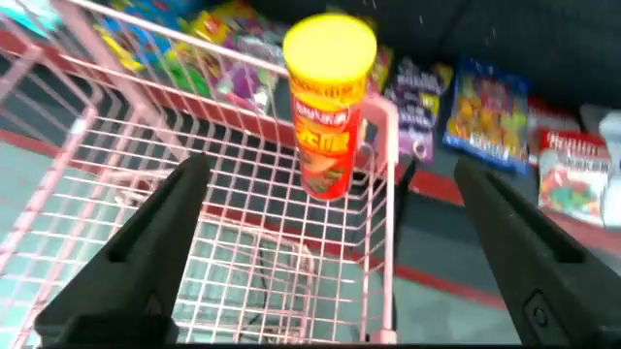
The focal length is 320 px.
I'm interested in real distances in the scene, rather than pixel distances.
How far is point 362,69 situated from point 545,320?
0.206m

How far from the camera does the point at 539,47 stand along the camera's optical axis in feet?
2.007

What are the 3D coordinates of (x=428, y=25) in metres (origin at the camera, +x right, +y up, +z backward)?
(0.243, 0.313, -0.632)

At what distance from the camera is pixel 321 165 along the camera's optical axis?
1.133 ft

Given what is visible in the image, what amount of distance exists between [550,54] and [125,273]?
2.628ft

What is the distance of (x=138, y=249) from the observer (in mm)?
84

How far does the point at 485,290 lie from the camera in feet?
2.968

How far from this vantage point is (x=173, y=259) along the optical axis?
0.315ft

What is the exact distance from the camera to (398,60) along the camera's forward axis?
694 millimetres

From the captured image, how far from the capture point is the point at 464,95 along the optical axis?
632mm

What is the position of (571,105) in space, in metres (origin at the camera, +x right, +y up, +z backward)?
(0.587, 0.170, -0.699)

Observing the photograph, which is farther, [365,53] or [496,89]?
[496,89]

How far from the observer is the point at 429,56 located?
68.9cm

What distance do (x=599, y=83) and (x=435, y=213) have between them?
0.493 meters

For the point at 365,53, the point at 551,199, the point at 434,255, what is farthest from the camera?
the point at 434,255

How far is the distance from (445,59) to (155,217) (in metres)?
0.736

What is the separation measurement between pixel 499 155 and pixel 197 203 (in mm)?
610

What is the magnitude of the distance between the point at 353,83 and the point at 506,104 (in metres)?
0.543

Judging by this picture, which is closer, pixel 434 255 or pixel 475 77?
pixel 475 77

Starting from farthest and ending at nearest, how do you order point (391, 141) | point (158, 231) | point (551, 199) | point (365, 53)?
1. point (551, 199)
2. point (391, 141)
3. point (365, 53)
4. point (158, 231)

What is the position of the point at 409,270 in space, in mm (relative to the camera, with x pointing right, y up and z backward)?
(291, -257, -901)

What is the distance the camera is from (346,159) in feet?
1.110

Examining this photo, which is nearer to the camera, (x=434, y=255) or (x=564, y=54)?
(x=564, y=54)
